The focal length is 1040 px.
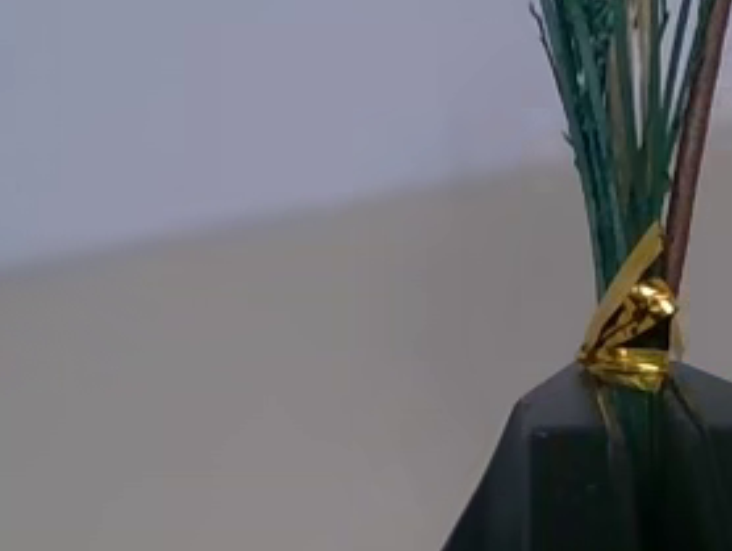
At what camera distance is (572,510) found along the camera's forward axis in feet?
0.23

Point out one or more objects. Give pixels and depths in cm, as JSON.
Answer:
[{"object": "stems", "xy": [630, 85], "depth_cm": 10.2}]

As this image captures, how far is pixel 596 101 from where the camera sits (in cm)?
10.4

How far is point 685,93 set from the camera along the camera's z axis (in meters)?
0.11

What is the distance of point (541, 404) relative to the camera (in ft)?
0.28

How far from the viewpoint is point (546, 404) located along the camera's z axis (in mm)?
85
